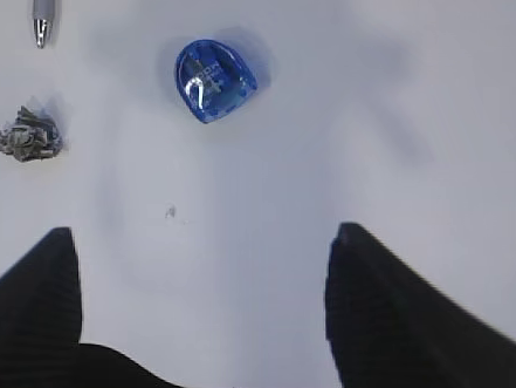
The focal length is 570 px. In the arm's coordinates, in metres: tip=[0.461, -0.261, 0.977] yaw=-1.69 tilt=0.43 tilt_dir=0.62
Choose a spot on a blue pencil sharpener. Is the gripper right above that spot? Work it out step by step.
Blue pencil sharpener: at (217, 81)
Going straight down, the gripper lands at: (297, 131)
Offset right in the image ≈ -0.039 m
Offset up in the image ≈ 0.026 m
Image right, in the arm's axes = (cos(yaw), sin(yaw)) = (cos(-1.69), sin(-1.69)) = (-0.119, -0.993)
Image up, in the arm's axes = (-sin(yaw), cos(yaw)) = (0.993, -0.119)
Move = offset right · image right + offset up · image up = -0.039 · (-0.119, -0.993) + 0.026 · (0.993, -0.119) = (0.030, 0.036) m
Goal = tip + move = (0.461, -0.261) + (0.030, 0.036) = (0.491, -0.225) m
Length of the move = √(0.030² + 0.036²) = 0.047 m
Lined up (within 0.02 m)? 0.047 ≥ 0.02, so no
